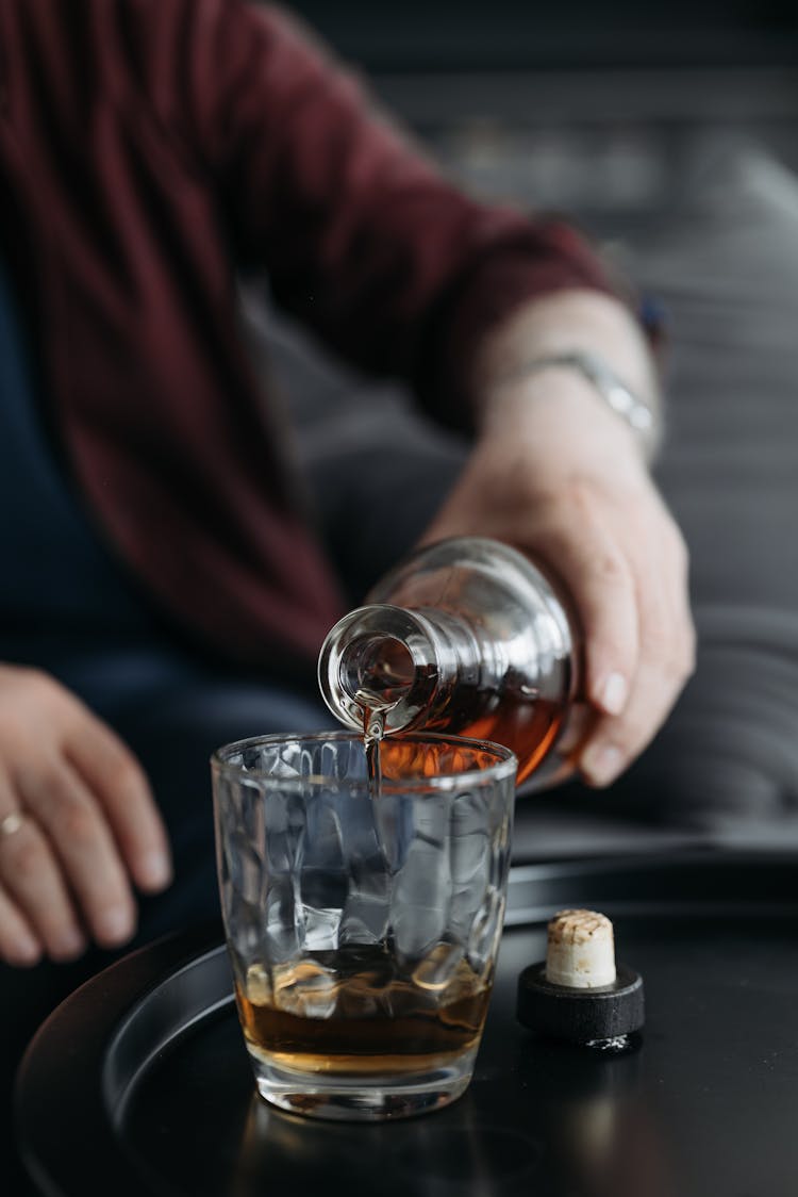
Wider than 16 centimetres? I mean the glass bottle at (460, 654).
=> nope
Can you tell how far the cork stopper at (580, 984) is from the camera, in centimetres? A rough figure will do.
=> 60 centimetres from the camera.
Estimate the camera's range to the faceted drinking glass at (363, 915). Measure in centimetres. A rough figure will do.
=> Roughly 53 centimetres from the viewpoint.
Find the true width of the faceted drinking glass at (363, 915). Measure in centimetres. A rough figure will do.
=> Best guess: 9 centimetres.
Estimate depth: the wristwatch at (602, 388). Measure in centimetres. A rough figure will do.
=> I'd say 87 centimetres.
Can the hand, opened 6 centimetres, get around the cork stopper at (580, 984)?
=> yep
